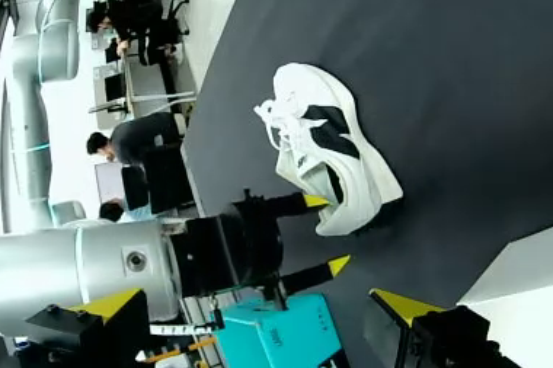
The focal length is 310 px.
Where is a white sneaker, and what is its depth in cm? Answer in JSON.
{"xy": [326, 156], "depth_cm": 37.7}
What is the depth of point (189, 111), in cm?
342.3
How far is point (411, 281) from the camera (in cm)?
38.2
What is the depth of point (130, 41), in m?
3.12
